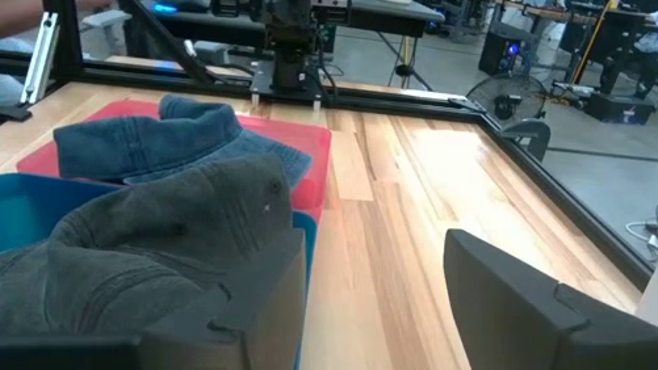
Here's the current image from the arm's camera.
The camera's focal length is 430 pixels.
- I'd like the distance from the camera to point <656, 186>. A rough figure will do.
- About 295 cm
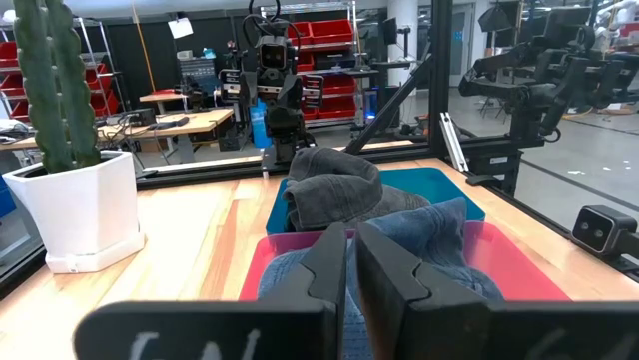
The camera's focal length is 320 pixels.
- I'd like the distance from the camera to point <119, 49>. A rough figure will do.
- About 415 cm
